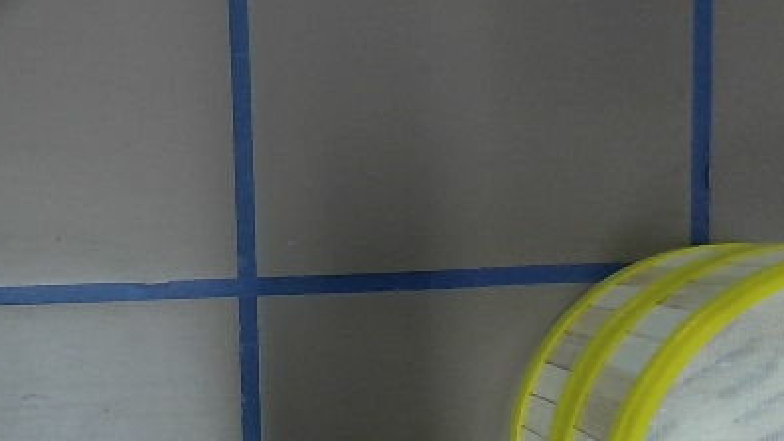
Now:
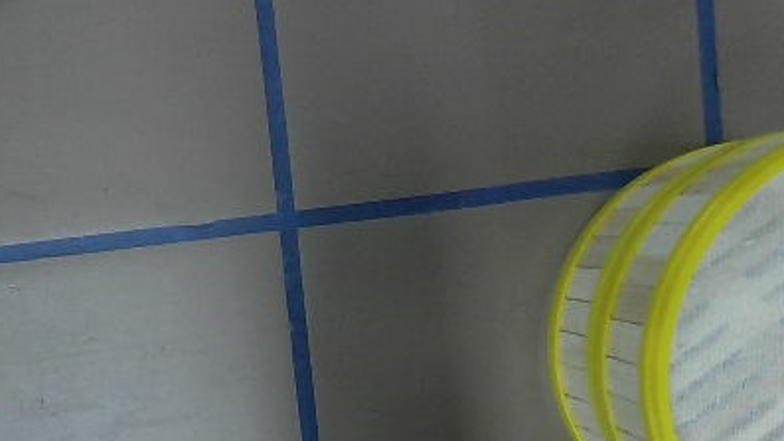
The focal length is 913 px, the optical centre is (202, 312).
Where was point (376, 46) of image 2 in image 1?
[354, 112]
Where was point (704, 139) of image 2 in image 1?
[689, 238]
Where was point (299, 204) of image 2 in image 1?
[260, 271]
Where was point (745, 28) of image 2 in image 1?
[741, 125]
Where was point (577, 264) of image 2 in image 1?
[546, 359]
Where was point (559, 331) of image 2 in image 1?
[522, 427]
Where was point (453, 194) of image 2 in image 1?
[422, 274]
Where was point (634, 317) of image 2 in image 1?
[596, 432]
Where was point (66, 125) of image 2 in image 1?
[21, 168]
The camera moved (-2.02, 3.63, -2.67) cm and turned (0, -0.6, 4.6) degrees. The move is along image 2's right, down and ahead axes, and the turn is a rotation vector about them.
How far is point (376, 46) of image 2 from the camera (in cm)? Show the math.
Same point in image 1: (354, 112)
Lens distortion: small
With the camera's turn undone = (354, 112) rotated by (0, 0.6, -4.6) degrees = (347, 100)
Shift in y = 100 − 46 = 54 px
Pixels from centre = 100 − 312 = -212 px
Depth = (focal length × move down − pixels from centre × move ahead) / shift = (913 × 3.63 − (-212) × (-2.67)) / 54 = (3314.19 − 566.04) / 54 = 2748.15 / 54 = 50.9 cm
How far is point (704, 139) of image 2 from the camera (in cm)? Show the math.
Same point in image 1: (689, 238)
Lens distortion: small
With the camera's turn undone = (689, 238) rotated by (0, 0.6, -4.6) degrees = (694, 198)
Shift in y = 198 − 139 = 59 px
Pixels from centre = 198 − 312 = -114 px
Depth = (focal length × move down − pixels from centre × move ahead) / shift = (913 × 3.63 − (-114) × (-2.67)) / 59 = (3314.19 − 304.38) / 59 = 3009.81 / 59 = 51.0 cm
